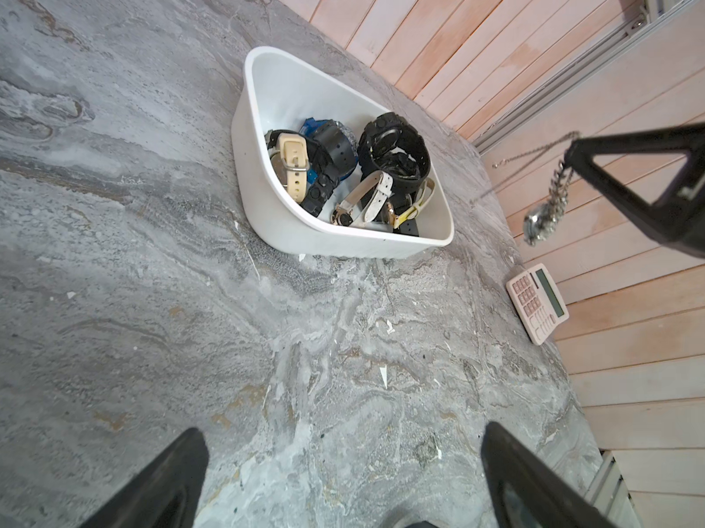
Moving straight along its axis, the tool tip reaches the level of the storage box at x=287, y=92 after 10 inches.
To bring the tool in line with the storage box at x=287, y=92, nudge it left.
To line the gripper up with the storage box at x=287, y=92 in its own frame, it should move 2 inches to the left and 4 inches up.
